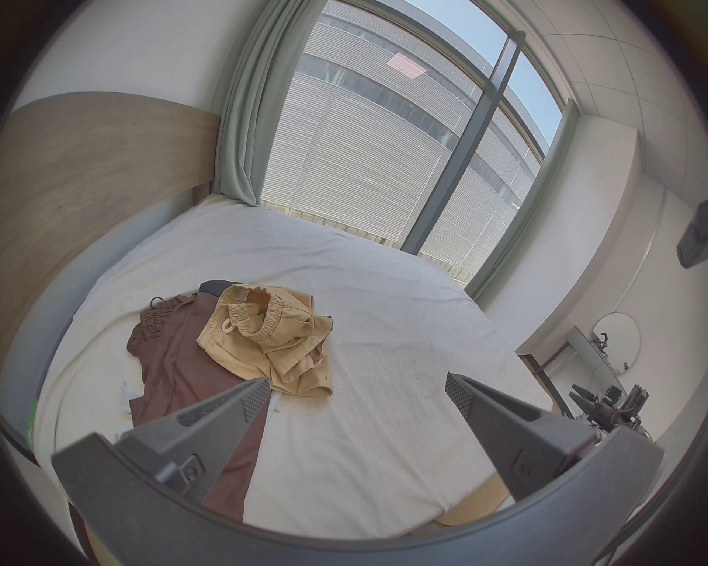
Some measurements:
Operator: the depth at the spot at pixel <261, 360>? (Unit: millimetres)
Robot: Roughly 355 mm.
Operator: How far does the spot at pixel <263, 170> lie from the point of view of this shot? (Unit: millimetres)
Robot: Depth: 989 mm.
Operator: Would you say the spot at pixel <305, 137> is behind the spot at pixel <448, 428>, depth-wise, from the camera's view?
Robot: Yes.
